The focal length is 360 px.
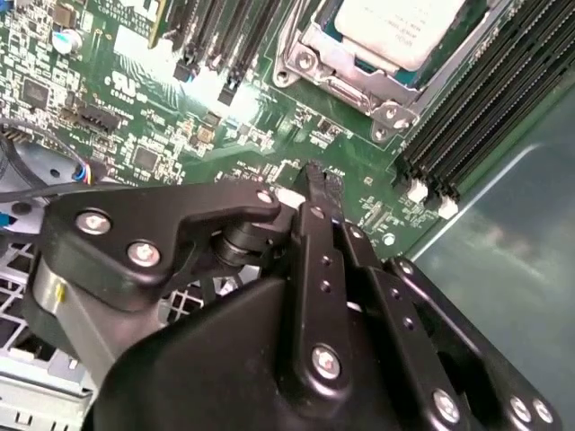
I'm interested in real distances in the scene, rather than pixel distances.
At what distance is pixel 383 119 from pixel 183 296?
6.22 inches

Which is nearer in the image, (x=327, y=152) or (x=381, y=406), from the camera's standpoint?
(x=381, y=406)

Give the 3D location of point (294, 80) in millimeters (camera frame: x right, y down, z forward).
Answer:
(4, -62, 165)

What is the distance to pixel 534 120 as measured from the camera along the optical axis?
173mm

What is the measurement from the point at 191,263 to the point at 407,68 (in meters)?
0.123

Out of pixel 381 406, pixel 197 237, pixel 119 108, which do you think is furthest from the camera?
pixel 119 108

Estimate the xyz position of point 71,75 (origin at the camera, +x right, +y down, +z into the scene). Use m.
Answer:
(-0.102, -0.066, 0.168)

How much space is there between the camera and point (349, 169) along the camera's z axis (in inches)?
7.56

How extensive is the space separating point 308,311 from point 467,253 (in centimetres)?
14.1

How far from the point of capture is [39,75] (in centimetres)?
16.8

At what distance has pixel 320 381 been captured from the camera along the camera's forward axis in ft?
0.193

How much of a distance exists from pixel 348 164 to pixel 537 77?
3.69 inches

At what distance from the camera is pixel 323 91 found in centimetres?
16.9

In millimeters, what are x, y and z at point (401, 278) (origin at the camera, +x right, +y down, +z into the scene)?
(36, 21, 112)

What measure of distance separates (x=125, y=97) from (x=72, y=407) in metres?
0.164

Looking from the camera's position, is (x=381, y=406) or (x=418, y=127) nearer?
(x=381, y=406)

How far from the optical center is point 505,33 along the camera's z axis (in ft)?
0.495

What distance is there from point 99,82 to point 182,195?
11.3 centimetres

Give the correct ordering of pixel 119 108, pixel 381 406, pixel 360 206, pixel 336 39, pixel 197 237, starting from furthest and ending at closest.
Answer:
pixel 360 206, pixel 119 108, pixel 336 39, pixel 197 237, pixel 381 406

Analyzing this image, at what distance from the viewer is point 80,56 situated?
162mm

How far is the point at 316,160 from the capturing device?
189 millimetres

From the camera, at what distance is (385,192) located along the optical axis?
0.200 meters
